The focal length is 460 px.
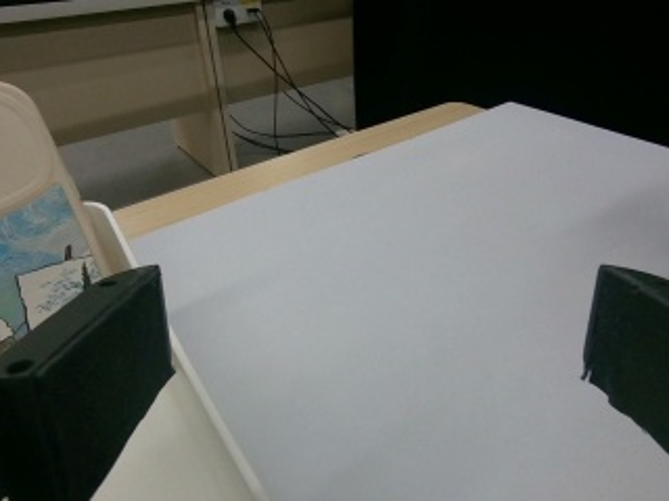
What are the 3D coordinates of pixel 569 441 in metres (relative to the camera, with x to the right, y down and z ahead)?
(0.121, 0.099, 0.231)

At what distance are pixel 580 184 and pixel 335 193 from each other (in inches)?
9.60

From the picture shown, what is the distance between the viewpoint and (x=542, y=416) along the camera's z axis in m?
0.243

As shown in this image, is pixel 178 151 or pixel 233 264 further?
pixel 178 151

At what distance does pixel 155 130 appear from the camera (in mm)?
2407

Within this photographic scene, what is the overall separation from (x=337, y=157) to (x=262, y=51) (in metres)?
1.277

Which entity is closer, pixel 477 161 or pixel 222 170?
pixel 477 161

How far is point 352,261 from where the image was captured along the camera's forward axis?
14.06 inches

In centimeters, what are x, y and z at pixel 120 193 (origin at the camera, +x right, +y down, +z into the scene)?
(-88.2, -23.7, 187.1)

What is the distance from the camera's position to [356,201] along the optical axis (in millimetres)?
433

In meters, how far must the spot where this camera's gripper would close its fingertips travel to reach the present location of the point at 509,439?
0.169

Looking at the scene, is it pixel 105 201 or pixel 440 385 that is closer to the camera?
pixel 440 385

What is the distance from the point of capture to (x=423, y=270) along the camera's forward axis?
1.138 ft

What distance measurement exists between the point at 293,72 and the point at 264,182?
4.699ft

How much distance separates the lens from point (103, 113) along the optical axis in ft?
4.896

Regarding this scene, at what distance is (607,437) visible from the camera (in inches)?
9.11

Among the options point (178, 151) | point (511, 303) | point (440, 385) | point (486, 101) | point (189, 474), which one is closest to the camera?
point (189, 474)

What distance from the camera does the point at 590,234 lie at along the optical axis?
14.88 inches

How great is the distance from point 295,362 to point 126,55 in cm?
149.7

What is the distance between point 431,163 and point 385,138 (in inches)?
4.86

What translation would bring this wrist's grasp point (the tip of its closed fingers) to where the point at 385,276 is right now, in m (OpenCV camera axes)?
(0.028, 0.012, 0.229)

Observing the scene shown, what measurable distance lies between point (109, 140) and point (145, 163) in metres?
0.400

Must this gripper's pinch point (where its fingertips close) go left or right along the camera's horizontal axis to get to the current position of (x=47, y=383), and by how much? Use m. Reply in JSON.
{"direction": "left", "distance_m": 0.049}

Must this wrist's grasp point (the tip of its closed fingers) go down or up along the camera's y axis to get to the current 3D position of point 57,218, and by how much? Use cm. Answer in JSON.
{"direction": "up", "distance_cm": 2.4}

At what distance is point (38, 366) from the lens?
0.195 feet

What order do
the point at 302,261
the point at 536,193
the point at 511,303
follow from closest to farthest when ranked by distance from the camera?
the point at 511,303
the point at 302,261
the point at 536,193

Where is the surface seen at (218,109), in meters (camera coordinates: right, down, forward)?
(-0.430, -0.524, 1.685)
